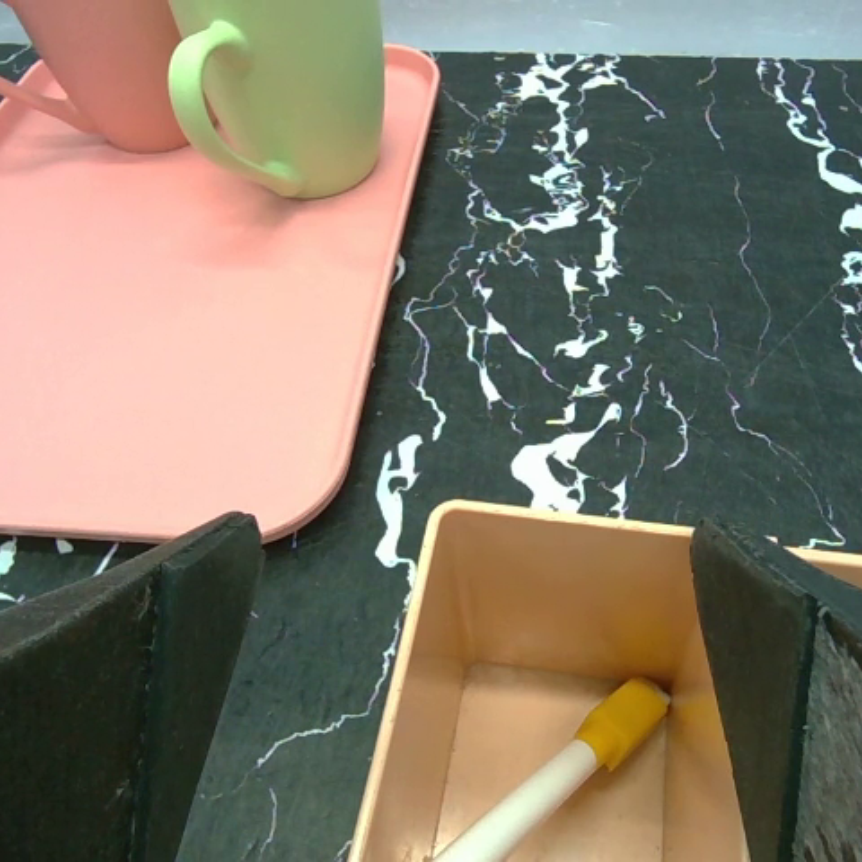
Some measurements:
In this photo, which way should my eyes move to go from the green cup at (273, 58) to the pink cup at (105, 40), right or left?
Left

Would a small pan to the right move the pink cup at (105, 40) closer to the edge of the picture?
Yes

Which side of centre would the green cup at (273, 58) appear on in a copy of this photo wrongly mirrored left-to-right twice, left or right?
Left

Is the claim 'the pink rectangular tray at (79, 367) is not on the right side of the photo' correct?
Yes

